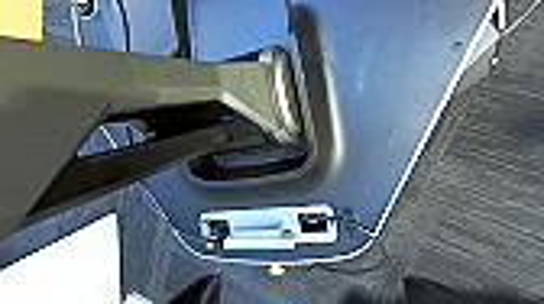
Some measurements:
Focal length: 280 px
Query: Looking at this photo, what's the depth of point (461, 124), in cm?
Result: 65 cm
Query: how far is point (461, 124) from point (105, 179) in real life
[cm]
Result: 73 cm
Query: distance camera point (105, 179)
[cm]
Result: 15 cm
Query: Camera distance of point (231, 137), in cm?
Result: 28 cm
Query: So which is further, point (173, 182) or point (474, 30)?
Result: point (173, 182)
